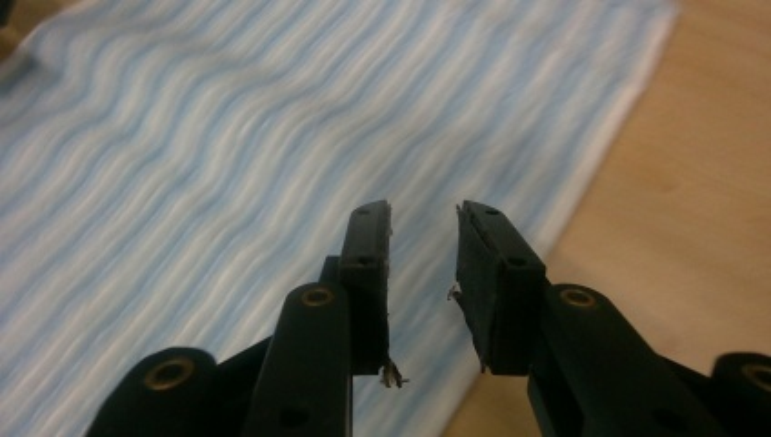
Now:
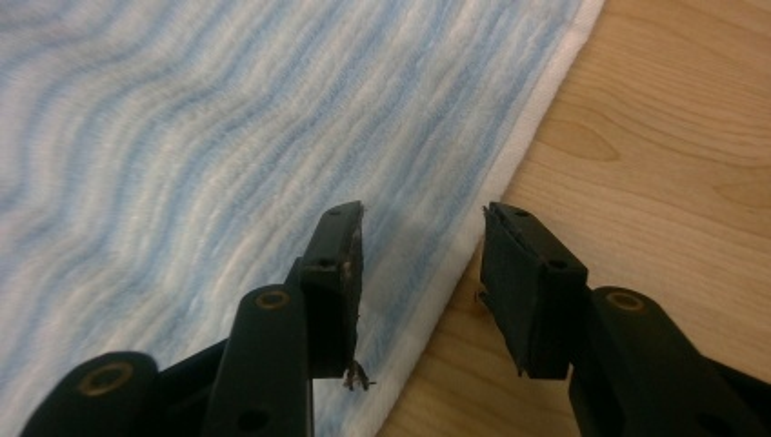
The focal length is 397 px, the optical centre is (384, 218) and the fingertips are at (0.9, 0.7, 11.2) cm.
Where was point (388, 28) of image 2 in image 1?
[484, 73]
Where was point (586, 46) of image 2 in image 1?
[644, 95]
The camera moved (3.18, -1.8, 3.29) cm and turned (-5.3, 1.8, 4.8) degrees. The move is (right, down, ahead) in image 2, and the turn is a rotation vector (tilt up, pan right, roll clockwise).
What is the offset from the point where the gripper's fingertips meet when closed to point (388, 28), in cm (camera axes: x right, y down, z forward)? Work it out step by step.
Same point in image 1: (484, 73)
Lens distortion: small
With the camera's turn undone = (484, 73) rotated by (5.3, -1.8, -4.8) degrees = (460, 23)
Disparity in x = 460 − 388 = 72 px
Pixels from centre = 460 − 384 = 76 px
Depth = (focal length × move right − pixels from centre × move ahead) / disparity = (397 × 3.18 − 76 × 3.29) / 72 = (1262.46 − 250.04) / 72 = 1012.42 / 72 = 14.1 cm
Right of the camera = (x − centre x) × depth / focal length = (388 − 384) × 14.1 / 397 = 0.1 cm
Down from the camera = (y − centre y) × depth / focal length = (28 − 218) × 14.1 / 397 = -6.7 cm
From the fingertips = (right, down, depth) − fingertips = (0.1, -6.7, 14.1) − (0.9, 0.7, 11.2) = (-0.8, -7.4, 2.9) cm
Between the fingers? no
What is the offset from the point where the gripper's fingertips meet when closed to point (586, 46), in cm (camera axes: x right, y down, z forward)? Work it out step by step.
Same point in image 1: (644, 95)
Lens distortion: small
With the camera's turn undone = (644, 95) rotated by (5.3, -1.8, -4.8) degrees = (623, 35)
Disparity in x = 623 − 586 = 37 px
Pixels from centre = 623 − 384 = 239 px
Depth = (focal length × move right − pixels from centre × move ahead) / disparity = (397 × 3.18 − 239 × 3.29) / 37 = (1262.46 − 786.31) / 37 = 476.15 / 37 = 12.9 cm
Right of the camera = (x − centre x) × depth / focal length = (586 − 384) × 12.9 / 397 = 6.6 cm
Down from the camera = (y − centre y) × depth / focal length = (46 − 218) × 12.9 / 397 = -5.6 cm
From the fingertips = (right, down, depth) − fingertips = (6.6, -5.6, 12.9) − (0.9, 0.7, 11.2) = (5.7, -6.3, 1.7) cm
Between the fingers? no
